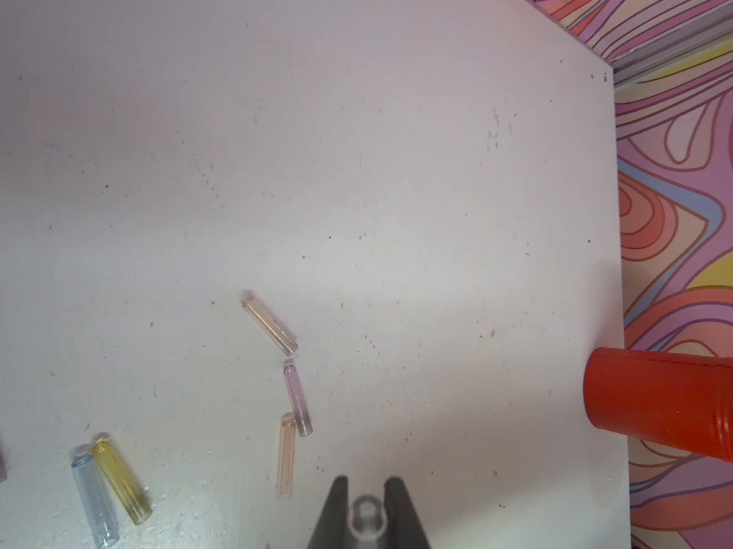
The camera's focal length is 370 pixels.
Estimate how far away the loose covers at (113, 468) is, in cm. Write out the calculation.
Real size ≈ 5.2 cm
Edges: (94, 440), (147, 518)
Apparent size = √((147 − 94)² + (518 − 440)²) = 94 px
Distance = focal length × real size ÷ apparent size = 370 × 5.2 ÷ 94 = 20.5 cm
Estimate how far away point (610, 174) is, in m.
0.568
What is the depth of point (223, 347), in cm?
24.1
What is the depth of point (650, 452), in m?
0.577
